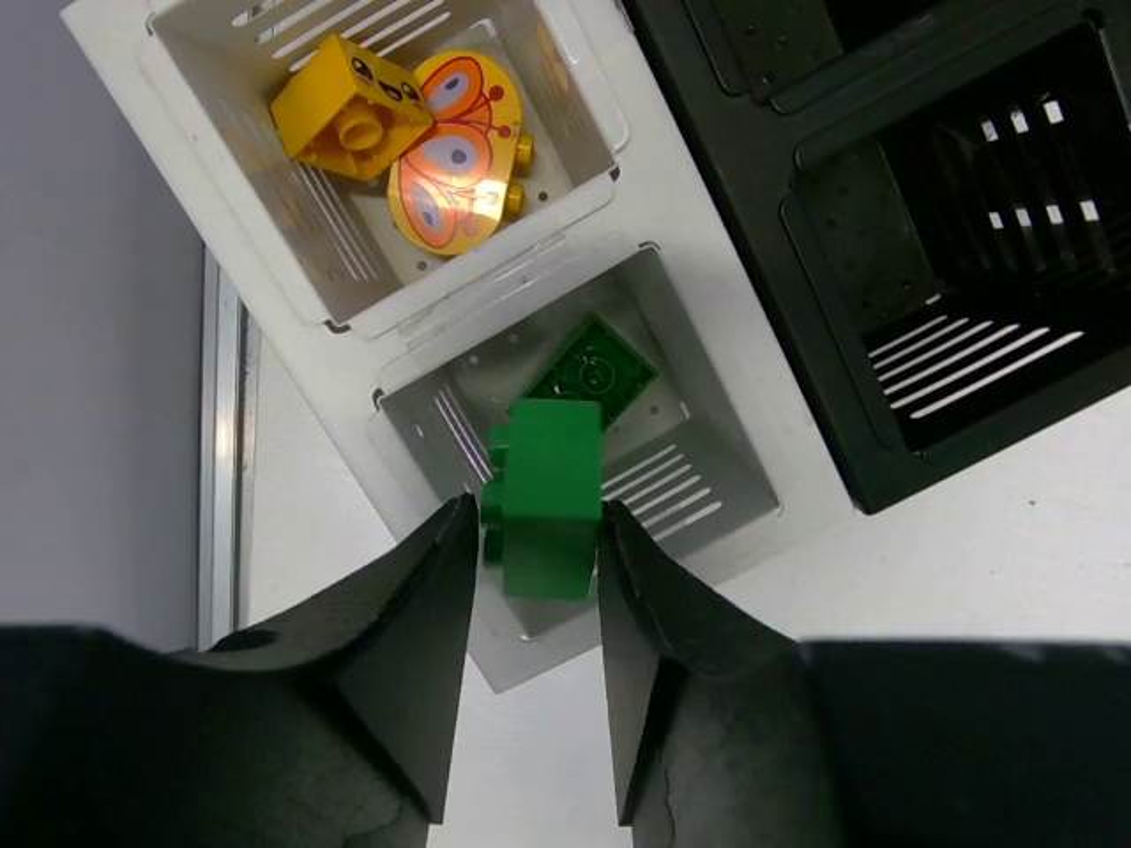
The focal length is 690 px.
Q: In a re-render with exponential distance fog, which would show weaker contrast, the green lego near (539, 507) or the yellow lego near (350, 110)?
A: The yellow lego.
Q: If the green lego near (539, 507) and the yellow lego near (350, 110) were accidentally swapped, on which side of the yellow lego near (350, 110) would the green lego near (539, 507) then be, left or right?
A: Left.
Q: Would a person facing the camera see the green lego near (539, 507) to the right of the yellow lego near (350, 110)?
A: No.
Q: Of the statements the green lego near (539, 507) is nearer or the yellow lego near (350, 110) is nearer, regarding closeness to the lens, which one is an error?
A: The yellow lego is nearer.
